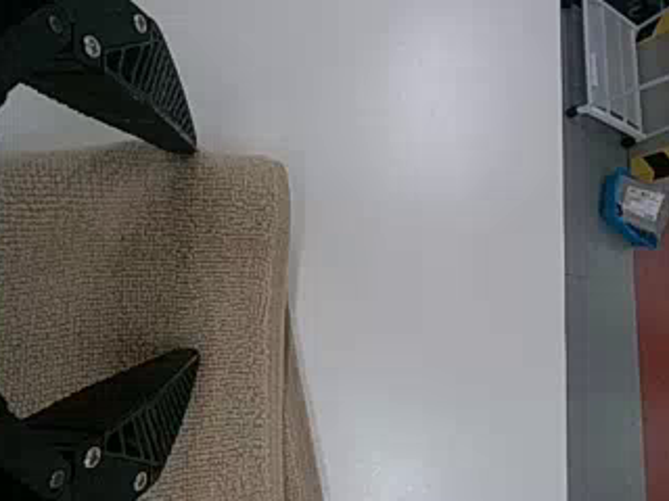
Distance, point [651, 232] to point [295, 264]? Use centimetres.
about 196.7 cm
How much more distant than point [295, 264] is point [640, 320]? Use centimetres.
about 153.7 cm
Is point [538, 230] nearer the camera than point [651, 232], or is it the reverse?
point [538, 230]
Estimate depth: point [421, 345]. Use centimetres.
about 26.6 cm
